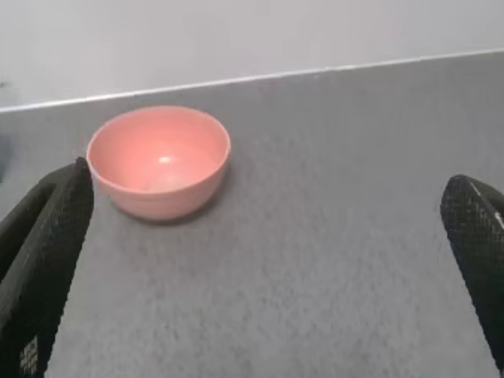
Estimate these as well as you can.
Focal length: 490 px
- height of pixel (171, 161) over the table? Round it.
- It's 0.02 metres up.
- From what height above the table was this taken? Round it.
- It's 0.37 metres up.
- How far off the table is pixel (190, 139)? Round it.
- It's 0.04 metres up.
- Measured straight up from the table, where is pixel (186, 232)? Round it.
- It's 0.00 metres up.
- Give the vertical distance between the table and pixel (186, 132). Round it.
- It's 0.05 metres up.
